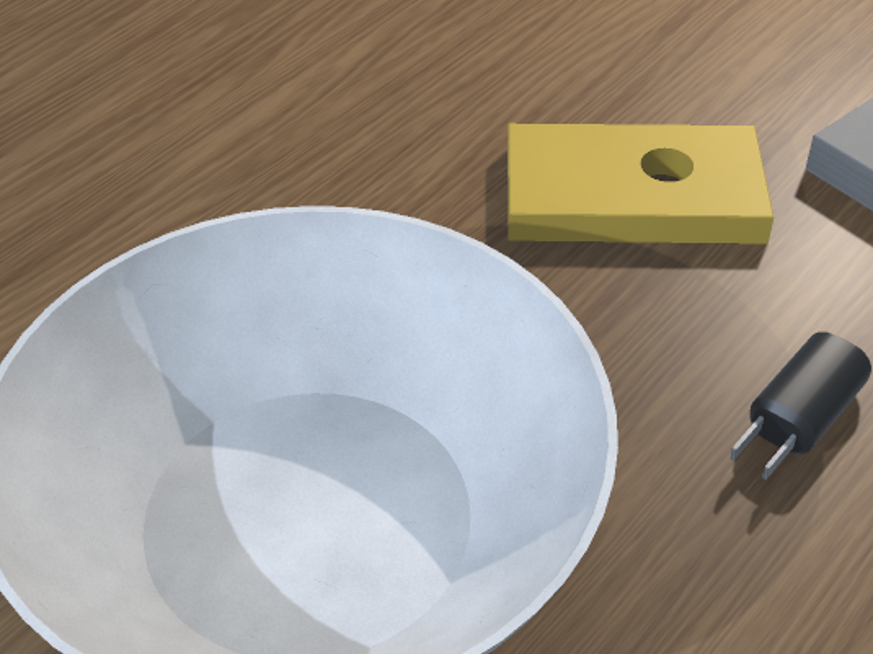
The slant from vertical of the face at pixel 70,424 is 41 degrees.
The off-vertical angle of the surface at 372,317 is 44 degrees.
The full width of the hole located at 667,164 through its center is 2.2 centimetres.
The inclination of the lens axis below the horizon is 46 degrees.
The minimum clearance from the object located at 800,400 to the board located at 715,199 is 6.4 centimetres.
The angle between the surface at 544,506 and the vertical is 42 degrees.
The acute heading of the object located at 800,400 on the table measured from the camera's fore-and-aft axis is 40 degrees.
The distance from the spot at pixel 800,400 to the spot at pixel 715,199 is 11.2 centimetres.
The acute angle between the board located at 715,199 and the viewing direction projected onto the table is 88 degrees.
